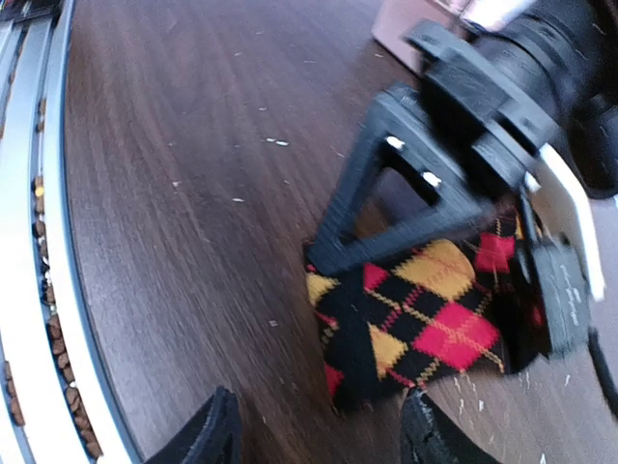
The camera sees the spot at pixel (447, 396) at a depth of 146 mm.
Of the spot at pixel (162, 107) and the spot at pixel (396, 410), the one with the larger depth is the spot at pixel (162, 107).
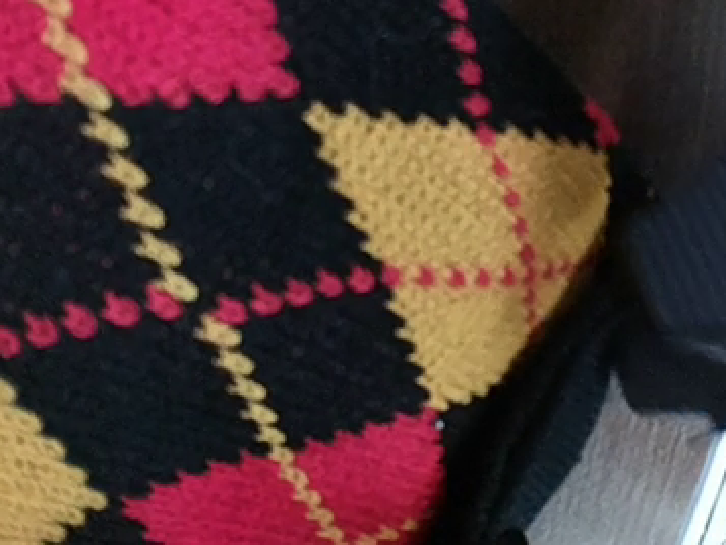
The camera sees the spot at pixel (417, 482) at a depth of 79 mm.
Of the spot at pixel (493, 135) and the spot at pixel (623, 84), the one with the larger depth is the spot at pixel (623, 84).
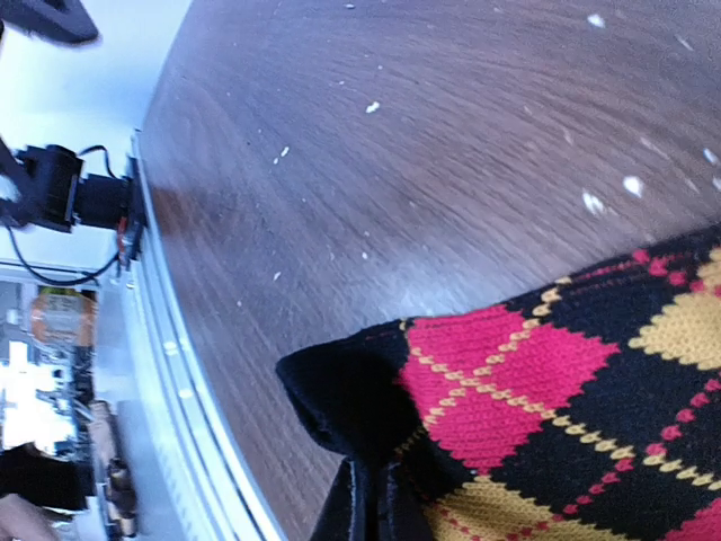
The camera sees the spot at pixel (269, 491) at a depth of 138 mm.
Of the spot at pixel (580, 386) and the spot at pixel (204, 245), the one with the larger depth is the spot at pixel (204, 245).
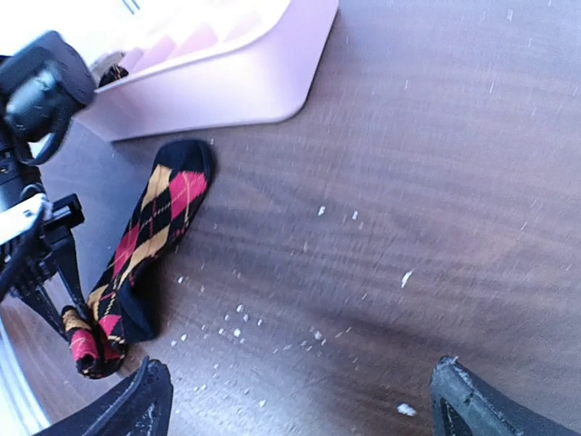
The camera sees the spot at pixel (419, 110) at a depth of 199 mm.
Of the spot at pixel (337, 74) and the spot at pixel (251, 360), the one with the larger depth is the spot at pixel (337, 74).
